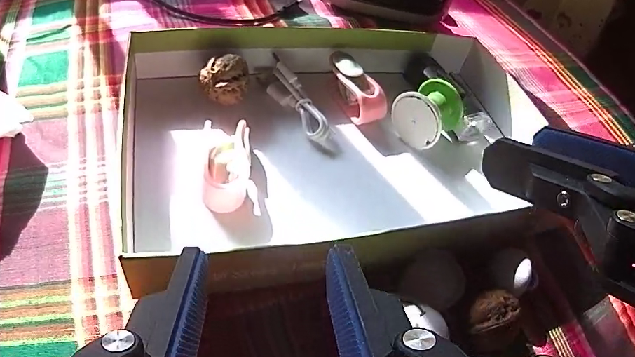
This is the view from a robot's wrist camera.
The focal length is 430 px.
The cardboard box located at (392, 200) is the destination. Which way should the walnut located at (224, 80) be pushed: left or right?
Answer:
Right.
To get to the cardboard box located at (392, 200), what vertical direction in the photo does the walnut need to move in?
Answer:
Down.
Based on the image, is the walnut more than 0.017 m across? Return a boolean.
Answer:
True
